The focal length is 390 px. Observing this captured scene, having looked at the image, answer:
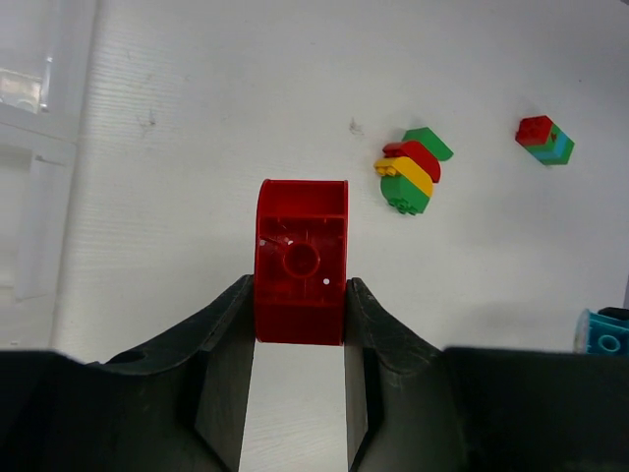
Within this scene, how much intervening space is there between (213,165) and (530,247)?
1.510ft

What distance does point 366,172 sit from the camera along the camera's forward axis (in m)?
0.40

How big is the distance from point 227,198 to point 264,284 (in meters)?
0.22

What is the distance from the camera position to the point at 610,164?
2.017 ft

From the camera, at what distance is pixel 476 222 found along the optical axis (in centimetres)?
49.0

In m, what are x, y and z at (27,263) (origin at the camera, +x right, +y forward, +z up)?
(-0.181, 0.242, -0.013)

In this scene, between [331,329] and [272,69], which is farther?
[272,69]

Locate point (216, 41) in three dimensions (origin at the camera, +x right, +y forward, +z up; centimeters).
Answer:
(-7.8, 31.8, 16.7)

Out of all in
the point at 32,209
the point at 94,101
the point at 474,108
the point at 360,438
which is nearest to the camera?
the point at 360,438

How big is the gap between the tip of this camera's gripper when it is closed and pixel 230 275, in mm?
214

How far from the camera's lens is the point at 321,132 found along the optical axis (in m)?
0.37

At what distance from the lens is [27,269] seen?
0.796 feet

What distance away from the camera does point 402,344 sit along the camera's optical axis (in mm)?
83

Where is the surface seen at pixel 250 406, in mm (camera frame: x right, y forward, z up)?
(-60, 379, -163)

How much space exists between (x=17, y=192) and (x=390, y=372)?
0.31m

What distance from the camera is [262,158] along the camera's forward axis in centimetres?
35.0

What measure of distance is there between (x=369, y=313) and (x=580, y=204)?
637 millimetres

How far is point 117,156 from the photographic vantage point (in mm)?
296

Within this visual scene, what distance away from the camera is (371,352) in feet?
0.25

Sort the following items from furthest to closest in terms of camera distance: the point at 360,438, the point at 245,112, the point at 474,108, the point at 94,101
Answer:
the point at 474,108, the point at 245,112, the point at 94,101, the point at 360,438

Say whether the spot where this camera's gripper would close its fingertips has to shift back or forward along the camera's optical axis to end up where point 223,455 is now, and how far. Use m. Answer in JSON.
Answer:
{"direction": "back", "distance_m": 0.057}

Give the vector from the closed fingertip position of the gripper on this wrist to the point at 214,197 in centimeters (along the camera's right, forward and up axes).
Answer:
(-7.8, 18.6, 5.6)

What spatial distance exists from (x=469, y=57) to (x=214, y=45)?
300mm

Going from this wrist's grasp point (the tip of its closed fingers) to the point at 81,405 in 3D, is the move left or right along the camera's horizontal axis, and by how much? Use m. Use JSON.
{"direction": "left", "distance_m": 0.020}

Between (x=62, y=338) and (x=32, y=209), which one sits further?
(x=62, y=338)

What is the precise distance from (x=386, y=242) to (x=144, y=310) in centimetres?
25.5

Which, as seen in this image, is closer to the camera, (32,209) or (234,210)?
(32,209)
